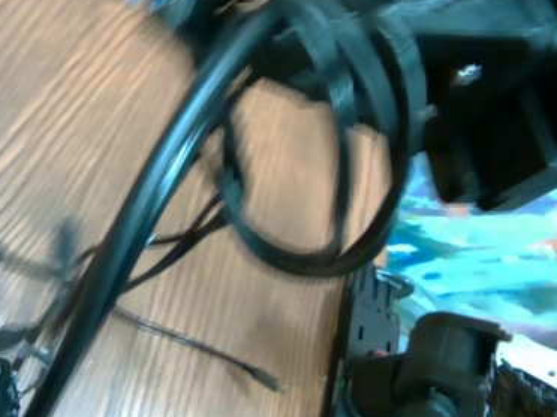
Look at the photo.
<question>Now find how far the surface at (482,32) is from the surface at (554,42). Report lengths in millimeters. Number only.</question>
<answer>21</answer>
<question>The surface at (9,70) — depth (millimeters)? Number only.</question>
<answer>417</answer>
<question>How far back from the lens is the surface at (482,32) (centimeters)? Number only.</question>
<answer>13.1</answer>
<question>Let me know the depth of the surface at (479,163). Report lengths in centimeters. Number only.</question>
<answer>16.7</answer>
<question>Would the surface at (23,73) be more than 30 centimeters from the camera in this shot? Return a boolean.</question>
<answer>true</answer>
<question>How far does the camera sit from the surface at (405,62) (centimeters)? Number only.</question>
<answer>13.9</answer>
